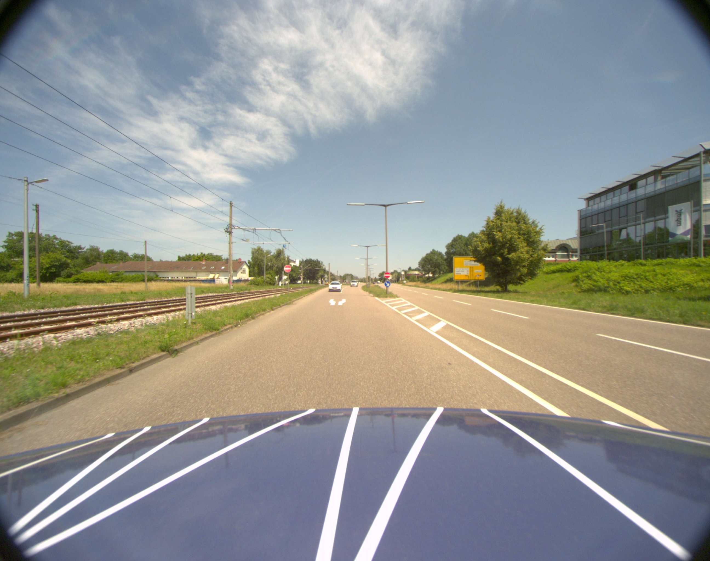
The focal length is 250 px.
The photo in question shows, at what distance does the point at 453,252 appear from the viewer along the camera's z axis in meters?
61.4

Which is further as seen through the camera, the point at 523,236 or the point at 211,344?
the point at 523,236

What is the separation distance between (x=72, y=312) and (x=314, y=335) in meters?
11.9

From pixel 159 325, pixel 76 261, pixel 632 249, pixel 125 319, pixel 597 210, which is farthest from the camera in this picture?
pixel 76 261

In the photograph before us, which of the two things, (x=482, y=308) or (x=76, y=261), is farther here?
(x=76, y=261)

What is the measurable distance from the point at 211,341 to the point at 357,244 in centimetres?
4448

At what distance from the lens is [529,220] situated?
86.3 feet

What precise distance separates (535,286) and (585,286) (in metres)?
7.13

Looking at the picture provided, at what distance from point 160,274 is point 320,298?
206 feet

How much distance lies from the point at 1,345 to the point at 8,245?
4031 inches

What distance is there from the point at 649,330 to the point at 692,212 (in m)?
37.1

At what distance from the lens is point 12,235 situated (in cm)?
6674

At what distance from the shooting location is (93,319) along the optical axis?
8.43 meters

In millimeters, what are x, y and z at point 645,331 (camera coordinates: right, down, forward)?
(8727, 1451, 7521)

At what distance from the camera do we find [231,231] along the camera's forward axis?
1146 inches

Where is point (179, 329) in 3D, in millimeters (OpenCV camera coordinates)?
(-5452, 1426, 7661)

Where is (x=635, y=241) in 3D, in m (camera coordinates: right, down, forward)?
(39.19, -5.93, 35.06)

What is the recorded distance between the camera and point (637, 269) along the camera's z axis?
2324cm

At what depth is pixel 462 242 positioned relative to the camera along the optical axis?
175 ft

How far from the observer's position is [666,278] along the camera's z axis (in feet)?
62.4

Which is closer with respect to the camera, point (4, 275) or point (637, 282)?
point (637, 282)

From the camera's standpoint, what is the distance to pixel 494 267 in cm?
2736

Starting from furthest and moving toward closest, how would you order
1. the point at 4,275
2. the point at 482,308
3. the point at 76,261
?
the point at 76,261 > the point at 4,275 > the point at 482,308
